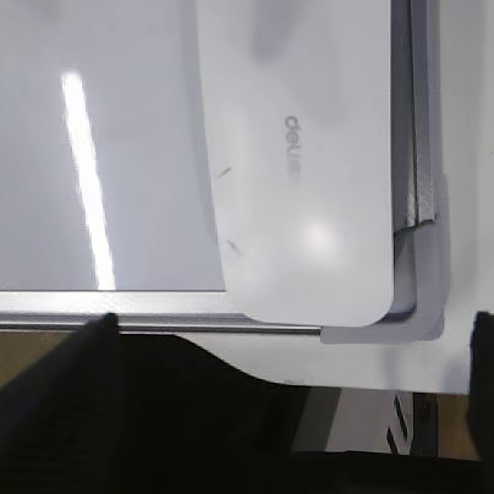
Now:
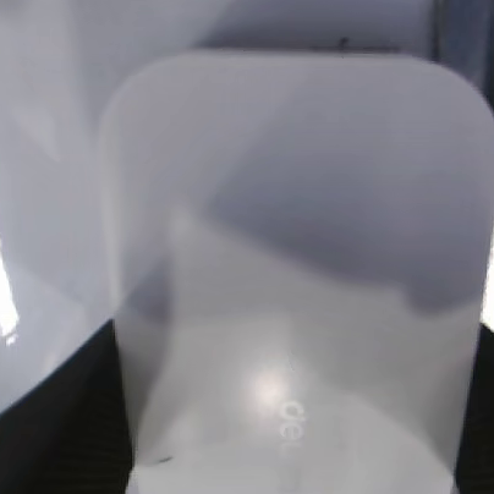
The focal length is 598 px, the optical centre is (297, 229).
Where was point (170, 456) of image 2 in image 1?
[229, 167]
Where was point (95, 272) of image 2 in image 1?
[197, 100]
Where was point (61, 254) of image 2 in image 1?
[179, 89]
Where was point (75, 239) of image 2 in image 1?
[187, 78]
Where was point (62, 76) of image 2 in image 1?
out of view
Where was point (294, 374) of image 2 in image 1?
[294, 101]
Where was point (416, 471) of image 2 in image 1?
[367, 168]
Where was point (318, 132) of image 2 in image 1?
out of view
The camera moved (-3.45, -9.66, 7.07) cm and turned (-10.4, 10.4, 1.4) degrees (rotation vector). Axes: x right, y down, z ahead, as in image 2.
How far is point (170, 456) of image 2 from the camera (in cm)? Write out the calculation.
Match in image 1: (229, 167)
Lens distortion: small
Without the rotation = (229, 167) rotated by (10.4, -10.4, -1.4) degrees = (107, 52)
Disparity in y = 52 - 456 = -404 px
Pixels from centre = 52 - 229 = -177 px
Depth = (focal length * move down - pixels from centre * move ahead) / disparity = (598 * (-9.66) - (-177) * 7.07) / (-404) = (-5776.68 - (-1251.39)) / (-404) = -4525.29 / (-404) = 11.2 cm
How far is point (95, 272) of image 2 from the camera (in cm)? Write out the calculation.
Match in image 1: (197, 100)
Lens distortion: small
Without the rotation = (197, 100) rotated by (10.4, -10.4, -1.4) degrees = (65, -26)
Disparity in y = -26 - 272 = -298 px
Pixels from centre = -26 - 229 = -255 px
Depth = (focal length * move down - pixels from centre * move ahead) / disparity = (598 * (-9.66) - (-255) * 7.07) / (-298) = (-5776.68 - (-1802.85)) / (-298) = -3973.83 / (-298) = 13.3 cm
